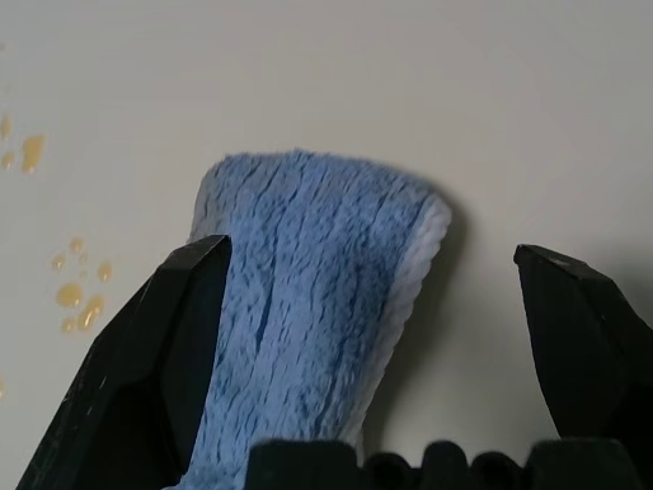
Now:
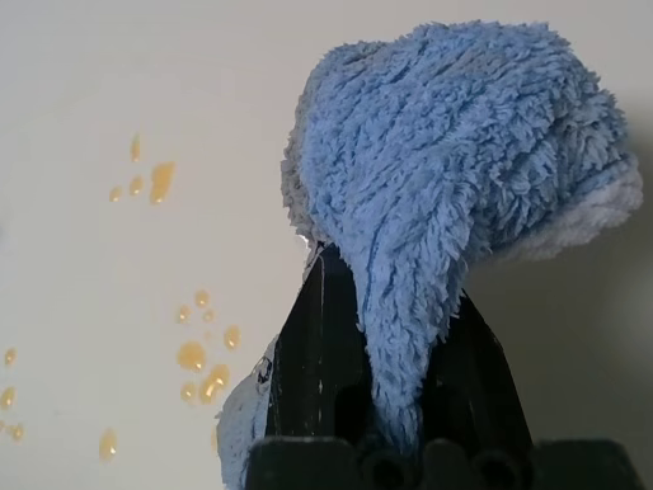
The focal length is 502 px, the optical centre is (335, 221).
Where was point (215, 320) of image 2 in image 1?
[89, 260]
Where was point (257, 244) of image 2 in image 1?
[123, 189]
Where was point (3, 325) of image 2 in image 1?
out of view
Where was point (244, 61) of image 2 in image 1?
[105, 35]
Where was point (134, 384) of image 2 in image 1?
[16, 333]
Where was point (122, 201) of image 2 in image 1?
out of view
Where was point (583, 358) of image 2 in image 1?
hidden
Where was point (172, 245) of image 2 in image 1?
[46, 205]
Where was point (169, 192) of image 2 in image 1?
[41, 159]
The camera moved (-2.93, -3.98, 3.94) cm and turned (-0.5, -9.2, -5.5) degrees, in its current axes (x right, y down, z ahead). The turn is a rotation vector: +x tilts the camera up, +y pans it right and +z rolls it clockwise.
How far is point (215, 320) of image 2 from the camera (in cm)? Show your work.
Match in image 1: (89, 260)
Lens distortion: small
Corrected for the turn = (89, 260) rotated by (0.5, 9.2, 5.5) degrees = (180, 235)
Parallax in y = 235 - 320 = -85 px
Pixels from centre = 235 - 221 = 14 px
Depth = (focal length * move down - pixels from centre * move ahead) / parallax = (502 * (-3.98) - 14 * 3.94) / (-85) = (-1997.96 - 55.16) / (-85) = -2053.12 / (-85) = 24.2 cm
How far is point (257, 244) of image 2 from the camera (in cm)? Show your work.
Match in image 1: (123, 189)
Lens distortion: small
Corrected for the turn = (123, 189) rotated by (0.5, 9.2, 5.5) degrees = (216, 171)
Parallax in y = 171 - 244 = -73 px
Pixels from centre = 171 - 221 = -50 px
Depth = (focal length * move down - pixels from centre * move ahead) / parallax = (502 * (-3.98) - (-50) * 3.94) / (-73) = (-1997.96 - (-197)) / (-73) = -1800.96 / (-73) = 24.7 cm
